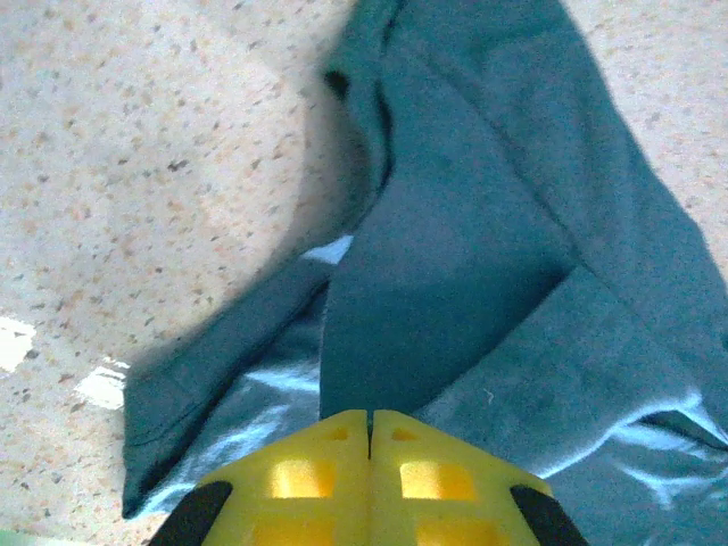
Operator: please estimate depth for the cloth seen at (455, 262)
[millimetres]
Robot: 182 mm
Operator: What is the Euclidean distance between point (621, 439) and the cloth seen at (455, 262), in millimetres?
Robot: 184 mm
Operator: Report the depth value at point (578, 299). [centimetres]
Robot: 20.9 cm
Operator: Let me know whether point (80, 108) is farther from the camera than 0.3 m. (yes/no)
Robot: no
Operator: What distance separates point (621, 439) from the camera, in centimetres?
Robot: 27.0 cm
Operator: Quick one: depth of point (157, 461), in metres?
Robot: 0.155 m
